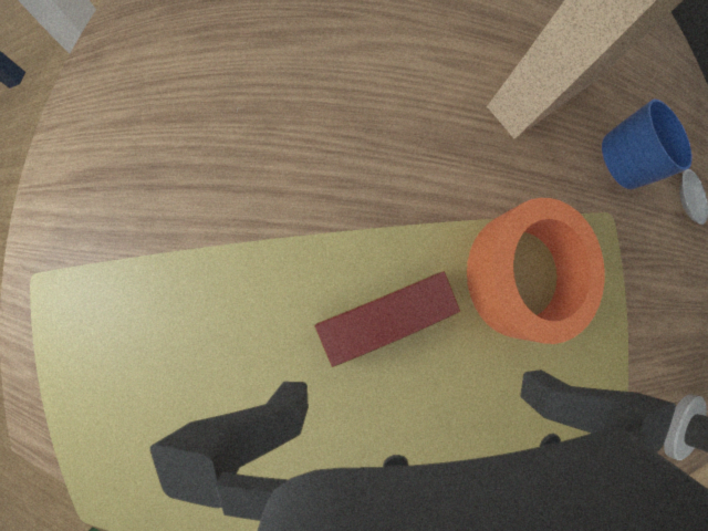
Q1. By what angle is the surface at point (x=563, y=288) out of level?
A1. 90 deg

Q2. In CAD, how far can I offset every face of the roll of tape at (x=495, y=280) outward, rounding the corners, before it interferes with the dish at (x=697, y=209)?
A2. 239 mm

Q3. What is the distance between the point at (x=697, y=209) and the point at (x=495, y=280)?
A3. 406 mm

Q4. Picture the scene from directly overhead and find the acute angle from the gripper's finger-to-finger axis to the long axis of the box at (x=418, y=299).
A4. 22 deg

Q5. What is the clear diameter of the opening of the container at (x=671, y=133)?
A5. 72 mm

